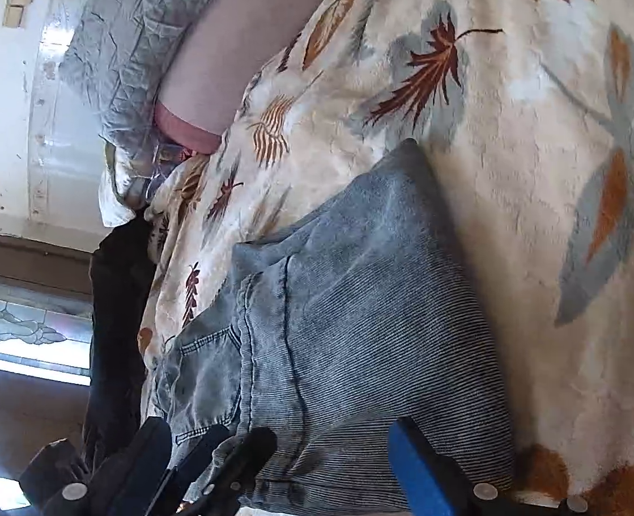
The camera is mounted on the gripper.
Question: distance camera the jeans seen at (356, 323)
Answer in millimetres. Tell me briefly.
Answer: Depth: 186 mm.

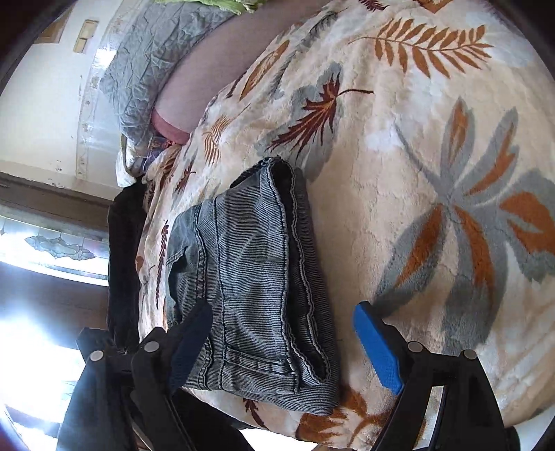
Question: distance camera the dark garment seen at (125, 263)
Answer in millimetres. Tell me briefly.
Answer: Depth: 619 mm.

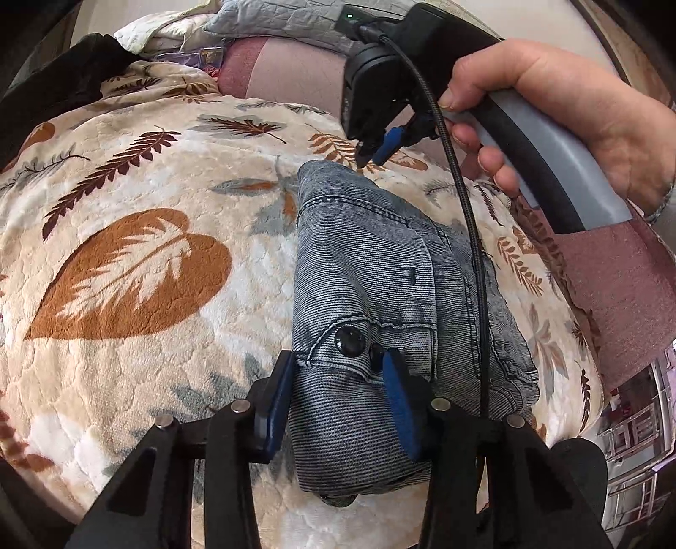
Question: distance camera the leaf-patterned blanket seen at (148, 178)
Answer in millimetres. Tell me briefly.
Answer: Depth: 183 mm.

